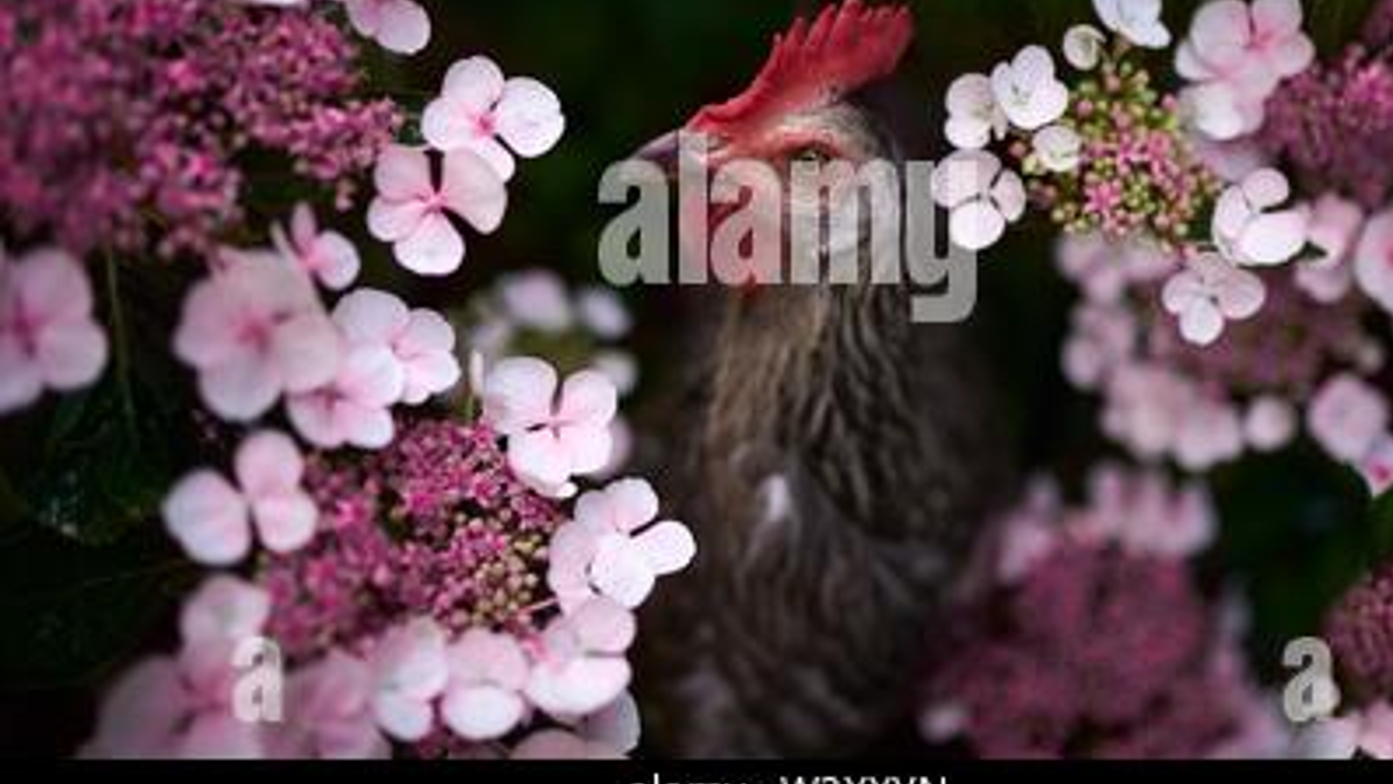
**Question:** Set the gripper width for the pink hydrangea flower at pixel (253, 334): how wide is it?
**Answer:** Something like 3.2 centimeters.

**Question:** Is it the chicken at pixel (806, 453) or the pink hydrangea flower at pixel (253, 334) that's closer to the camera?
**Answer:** The closer one is the pink hydrangea flower.

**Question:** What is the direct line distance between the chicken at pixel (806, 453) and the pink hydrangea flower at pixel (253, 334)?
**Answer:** approx 19.6 centimeters

